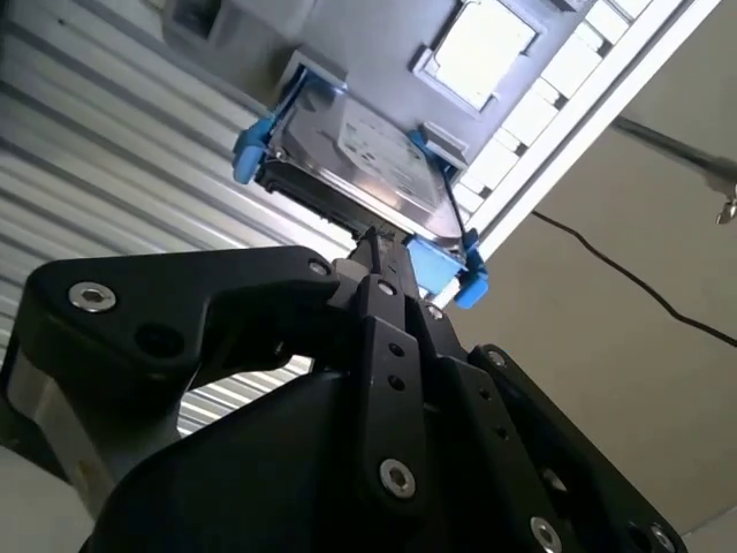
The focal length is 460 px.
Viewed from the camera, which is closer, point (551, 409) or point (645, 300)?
point (551, 409)

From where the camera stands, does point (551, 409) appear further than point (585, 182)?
No

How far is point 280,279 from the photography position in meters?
0.10

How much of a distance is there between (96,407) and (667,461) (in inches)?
92.60

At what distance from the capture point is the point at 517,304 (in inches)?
55.96

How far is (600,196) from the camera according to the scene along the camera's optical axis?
4.009 ft

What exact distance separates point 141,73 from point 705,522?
112.92 inches

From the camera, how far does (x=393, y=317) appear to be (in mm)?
111

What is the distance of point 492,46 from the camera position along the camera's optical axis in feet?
0.90

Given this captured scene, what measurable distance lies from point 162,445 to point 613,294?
1.56 m

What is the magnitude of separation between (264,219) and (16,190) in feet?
0.61

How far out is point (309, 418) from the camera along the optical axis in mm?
78

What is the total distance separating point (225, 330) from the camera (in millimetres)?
94

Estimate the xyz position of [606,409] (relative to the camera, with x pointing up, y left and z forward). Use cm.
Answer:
(-50.8, -90.2, 170.1)

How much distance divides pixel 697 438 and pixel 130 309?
89.89 inches

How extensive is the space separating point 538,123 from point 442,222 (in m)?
0.16

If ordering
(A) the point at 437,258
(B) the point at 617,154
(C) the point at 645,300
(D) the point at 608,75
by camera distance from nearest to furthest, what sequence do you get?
(A) the point at 437,258 → (D) the point at 608,75 → (B) the point at 617,154 → (C) the point at 645,300

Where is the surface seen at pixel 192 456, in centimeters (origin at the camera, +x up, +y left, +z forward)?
(-2.5, 2.4, 6.2)

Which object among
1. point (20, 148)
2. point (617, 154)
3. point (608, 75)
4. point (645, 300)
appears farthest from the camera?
point (645, 300)

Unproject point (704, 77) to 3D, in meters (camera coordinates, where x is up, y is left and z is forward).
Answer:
(0.461, -0.792, 1.058)

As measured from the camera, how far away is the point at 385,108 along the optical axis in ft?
1.00

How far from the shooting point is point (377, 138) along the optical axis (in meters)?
0.25
